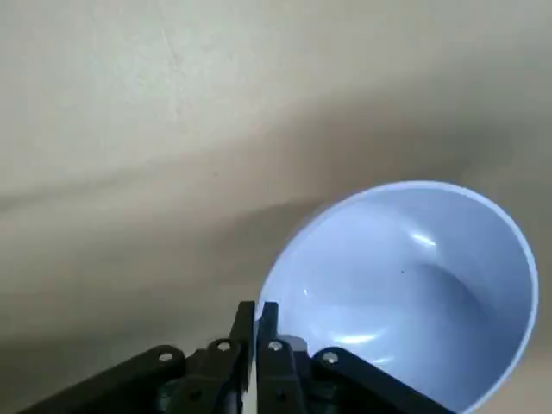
Find the distance between the point at (467,145) and the camera. A rough figure will do.
21 centimeters
Range to the point at (443,165)? A rough figure will do.
21 centimeters
Estimate the true distance between the point at (467,145) and the bowl seen at (405,285). A rough figure will do.
10 centimeters
Given the bowl seen at (405,285) and the point at (155,368), return the one closer to the camera.
the point at (155,368)
Depth to the point at (379,324), please. A rough figure will do.
18 centimeters
Would the point at (19,116) be more than 57 centimeters from the camera in this shot? True or false?
false
How far apart, point to point, are the point at (443,165) and the point at (299,120)? A rough figure will do.
10 centimeters
How far is the point at (173,336) from me, looking through this camera? A rough figure will do.
29 centimeters
